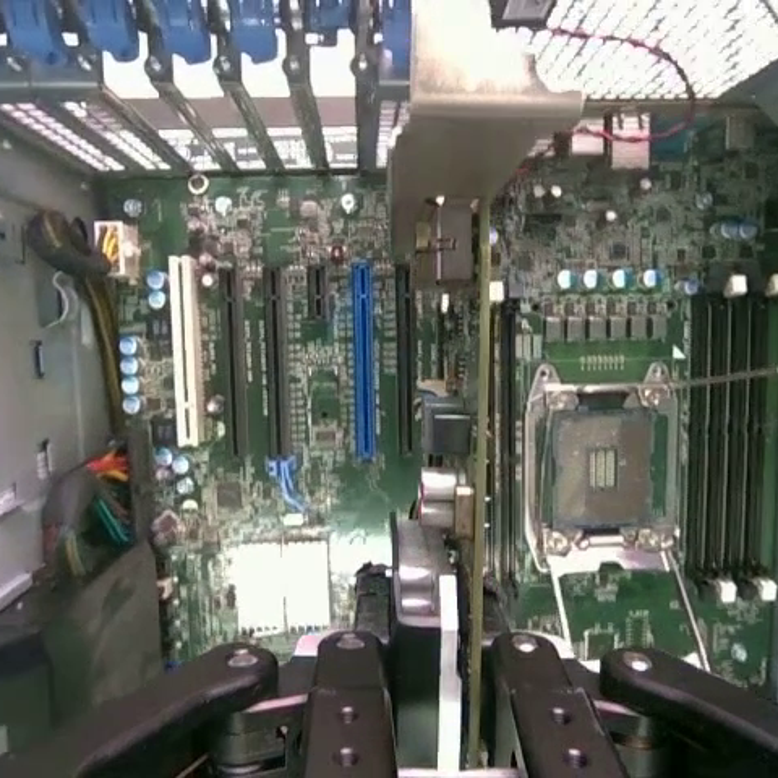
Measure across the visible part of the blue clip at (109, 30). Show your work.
Actual span ≈ 1.3 cm
Edges: (86, 30), (136, 30)
Apparent span = 136 − 86 = 50 px
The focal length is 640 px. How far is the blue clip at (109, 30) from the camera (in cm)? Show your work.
Distance from the camera = focal length × actual span ÷ apparent span = 640 × 1.3 ÷ 50 = 16.6 cm
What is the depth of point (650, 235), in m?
0.305
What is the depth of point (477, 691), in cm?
11.2
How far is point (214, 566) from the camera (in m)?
0.309
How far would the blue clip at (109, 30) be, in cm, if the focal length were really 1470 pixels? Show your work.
Distance from the camera = focal length × actual span ÷ apparent span = 1470 × 1.3 ÷ 50 = 38.2 cm
